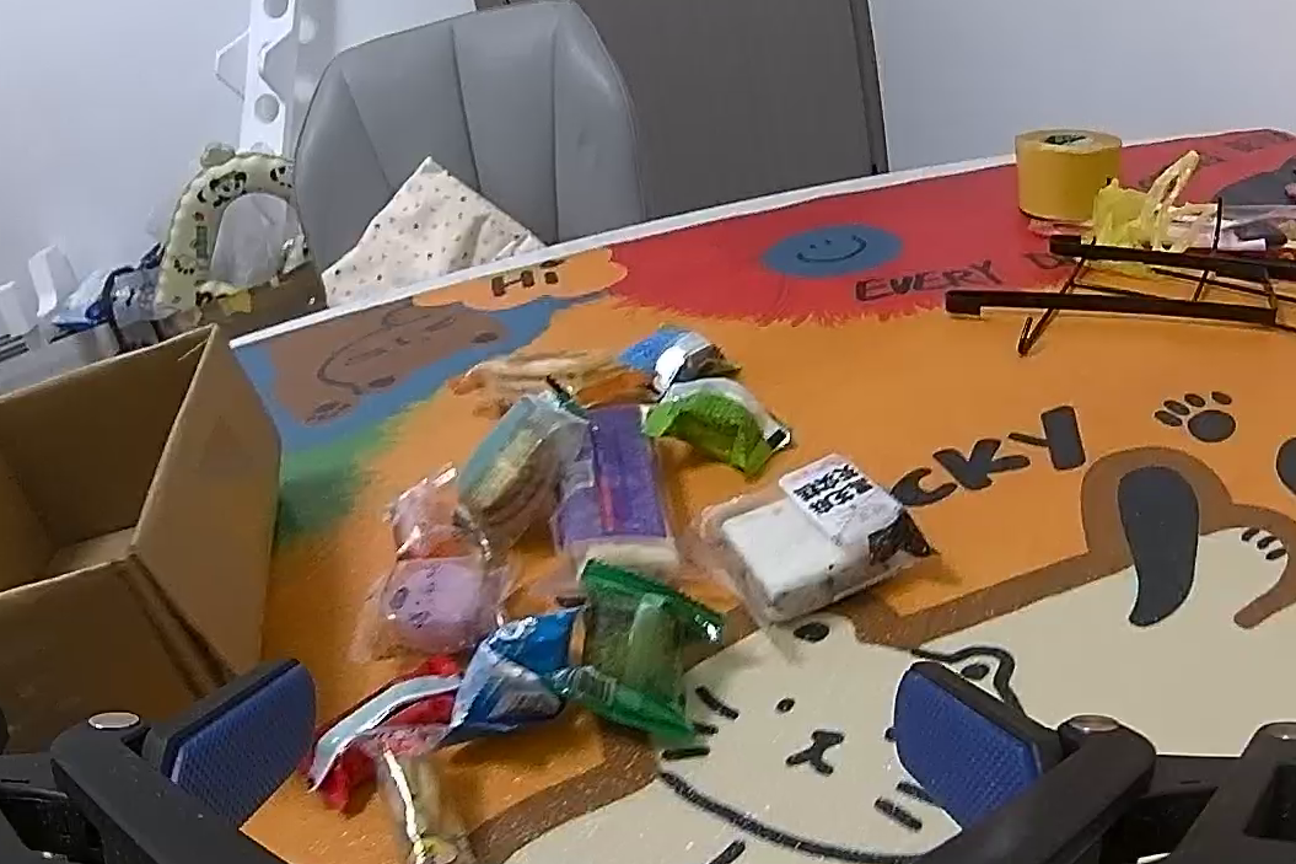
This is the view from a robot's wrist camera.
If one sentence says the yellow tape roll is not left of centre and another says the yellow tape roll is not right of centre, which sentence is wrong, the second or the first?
the second
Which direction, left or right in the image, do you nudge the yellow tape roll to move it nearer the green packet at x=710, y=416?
left
